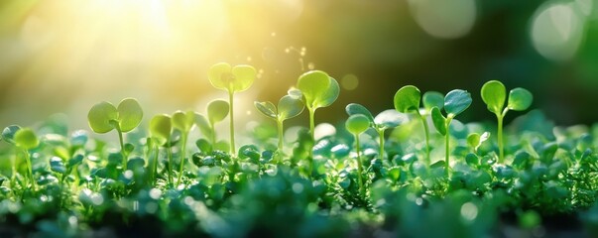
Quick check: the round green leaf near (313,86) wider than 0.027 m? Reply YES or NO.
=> NO.
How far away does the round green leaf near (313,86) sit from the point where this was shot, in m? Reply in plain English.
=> I'd estimate 0.389 m.
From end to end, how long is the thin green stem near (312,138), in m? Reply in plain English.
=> 0.026 m, roughly.
